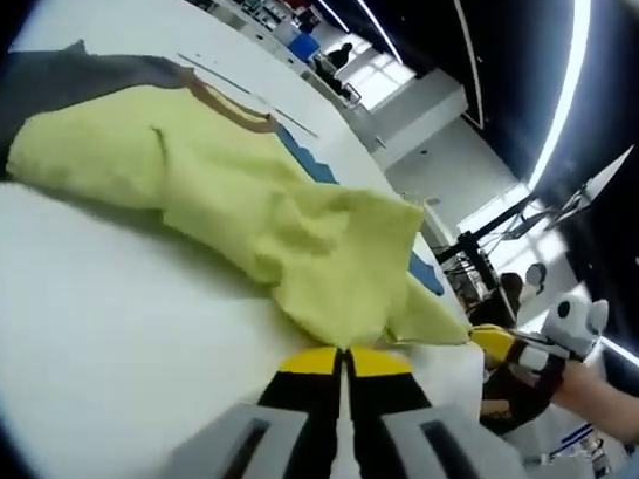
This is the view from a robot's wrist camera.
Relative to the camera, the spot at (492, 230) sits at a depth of 784 mm.
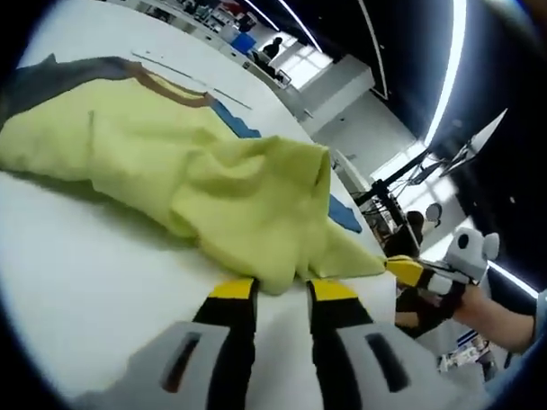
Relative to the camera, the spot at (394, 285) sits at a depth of 450 mm.
